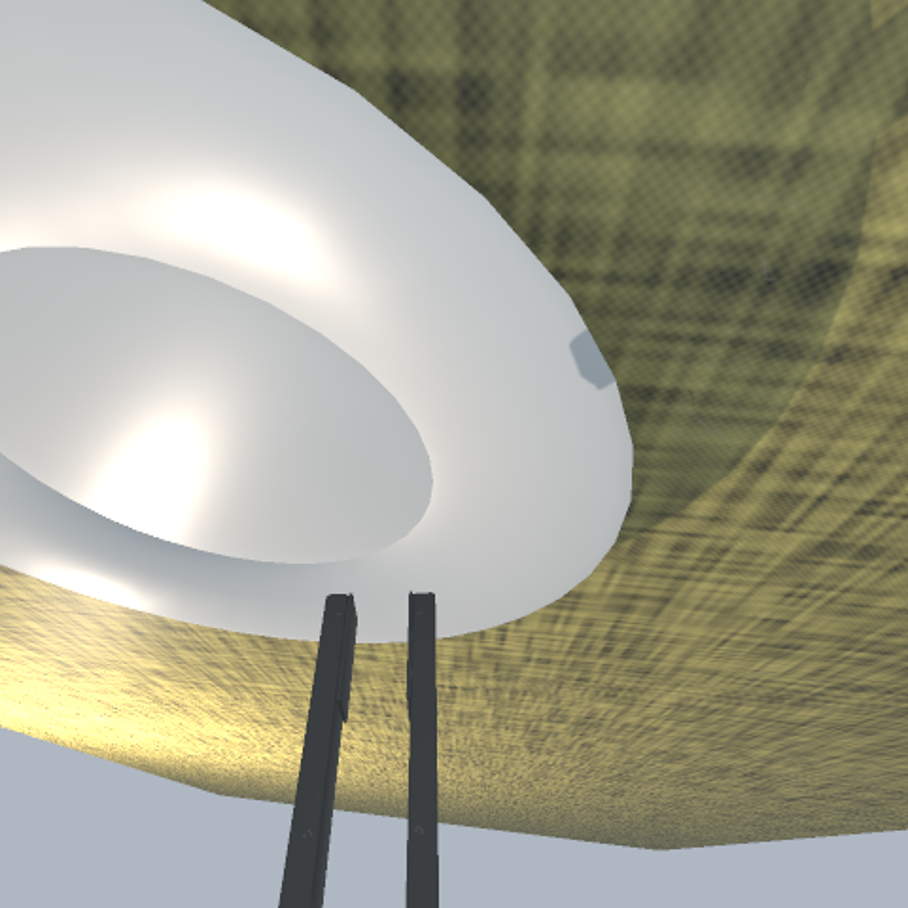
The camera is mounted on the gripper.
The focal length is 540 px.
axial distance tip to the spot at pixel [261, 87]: 1.0 cm.
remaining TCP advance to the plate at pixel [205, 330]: 3.1 cm.
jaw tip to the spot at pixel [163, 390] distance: 6.3 cm.
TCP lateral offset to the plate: Left: 3.0 cm.
